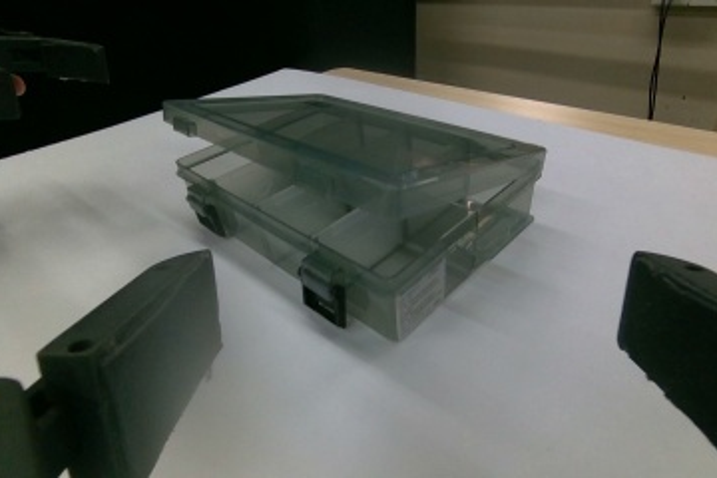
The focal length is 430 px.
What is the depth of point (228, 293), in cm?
23.5
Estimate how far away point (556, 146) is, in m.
0.343
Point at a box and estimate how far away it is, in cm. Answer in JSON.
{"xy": [355, 188], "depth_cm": 16.6}
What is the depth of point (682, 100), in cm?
123.5
